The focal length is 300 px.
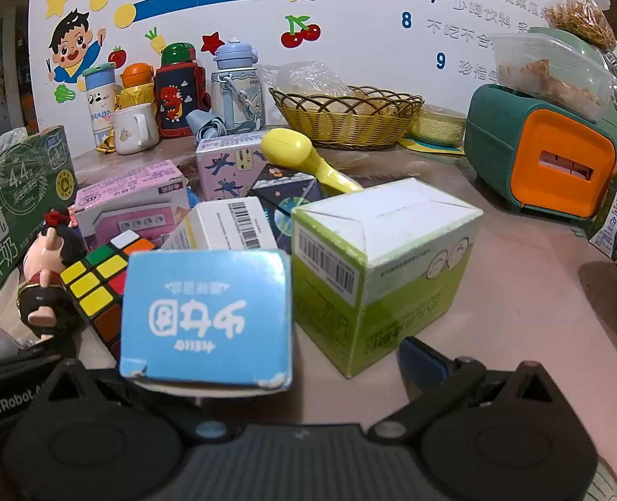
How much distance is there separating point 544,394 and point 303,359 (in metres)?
0.11

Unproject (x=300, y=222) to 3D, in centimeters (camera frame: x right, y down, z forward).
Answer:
(-0.3, -1.2, 12.5)

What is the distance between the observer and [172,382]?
0.06 meters

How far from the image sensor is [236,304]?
6.3 centimetres

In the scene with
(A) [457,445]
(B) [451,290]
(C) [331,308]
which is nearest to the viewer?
(A) [457,445]

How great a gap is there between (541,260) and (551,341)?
0.11 metres

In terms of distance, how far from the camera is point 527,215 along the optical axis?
0.967ft

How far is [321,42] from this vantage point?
0.51 metres

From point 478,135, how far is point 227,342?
38.4 centimetres

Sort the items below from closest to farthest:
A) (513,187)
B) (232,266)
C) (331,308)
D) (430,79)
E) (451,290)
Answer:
(232,266), (331,308), (451,290), (513,187), (430,79)

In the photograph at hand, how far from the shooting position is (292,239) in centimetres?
13.5

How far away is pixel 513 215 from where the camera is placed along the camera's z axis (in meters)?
0.29

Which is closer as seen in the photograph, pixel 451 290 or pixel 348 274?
pixel 348 274

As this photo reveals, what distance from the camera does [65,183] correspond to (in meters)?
0.28

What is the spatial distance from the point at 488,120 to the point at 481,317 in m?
0.25

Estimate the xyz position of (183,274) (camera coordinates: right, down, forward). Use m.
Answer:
(-0.029, 0.005, 0.065)

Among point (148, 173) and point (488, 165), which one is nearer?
point (148, 173)

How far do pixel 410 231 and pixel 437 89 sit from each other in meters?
0.60

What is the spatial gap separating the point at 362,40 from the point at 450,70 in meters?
0.20

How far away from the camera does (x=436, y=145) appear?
0.49 m

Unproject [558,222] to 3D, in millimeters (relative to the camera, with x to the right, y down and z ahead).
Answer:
(321, -42, 289)

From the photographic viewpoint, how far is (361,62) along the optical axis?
532 millimetres

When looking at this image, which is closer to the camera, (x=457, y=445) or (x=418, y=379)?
(x=457, y=445)
